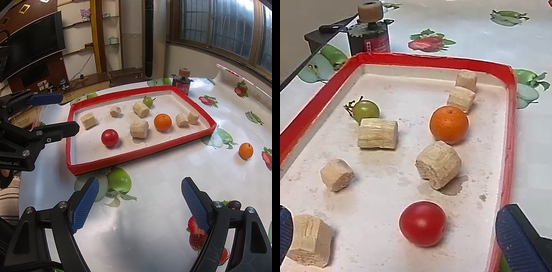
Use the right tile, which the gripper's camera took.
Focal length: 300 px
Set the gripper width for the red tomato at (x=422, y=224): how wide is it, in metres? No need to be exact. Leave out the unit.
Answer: 0.03
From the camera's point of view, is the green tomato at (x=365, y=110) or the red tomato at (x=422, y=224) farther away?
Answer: green tomato
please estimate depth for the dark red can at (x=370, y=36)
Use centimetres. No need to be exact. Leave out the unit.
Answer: 39
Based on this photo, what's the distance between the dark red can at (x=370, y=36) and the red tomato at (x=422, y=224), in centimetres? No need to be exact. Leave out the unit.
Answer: 28
